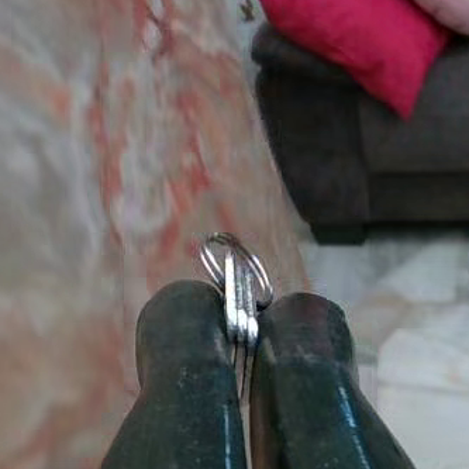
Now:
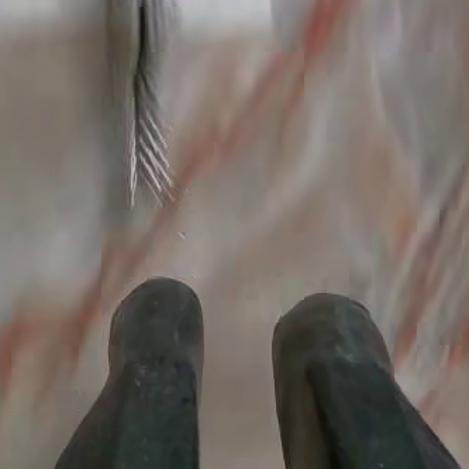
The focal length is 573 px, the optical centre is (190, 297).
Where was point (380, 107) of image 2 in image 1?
out of view
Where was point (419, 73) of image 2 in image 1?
[13, 0]
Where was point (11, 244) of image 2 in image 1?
out of view
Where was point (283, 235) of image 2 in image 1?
out of view
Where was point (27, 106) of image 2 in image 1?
out of view
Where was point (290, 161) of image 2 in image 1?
out of view
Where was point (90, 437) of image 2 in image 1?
on the gripper
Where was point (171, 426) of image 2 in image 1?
on the gripper
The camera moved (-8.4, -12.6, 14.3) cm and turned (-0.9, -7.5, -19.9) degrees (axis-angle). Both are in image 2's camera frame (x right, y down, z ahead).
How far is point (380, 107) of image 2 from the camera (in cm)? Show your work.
Match in image 1: out of view, so can't triangulate
Depth by eye ≈ 21.2 cm
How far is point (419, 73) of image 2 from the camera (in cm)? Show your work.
Match in image 1: (13, 0)
Lens distortion: small
With the camera's turn undone = (13, 0) rotated by (0.9, 7.5, 19.9) degrees = (200, -35)
Shift in x = 200 − 419 = -219 px
Pixels from centre = 200 − 190 = 10 px
Depth = (focal length × move right − pixels from centre × move ahead) ÷ shift = (573 × (-8.4) − 10 × 14.3) ÷ (-219) = (-4813.2 − 143) ÷ (-219) = -4956.2 ÷ (-219) = 22.6 cm
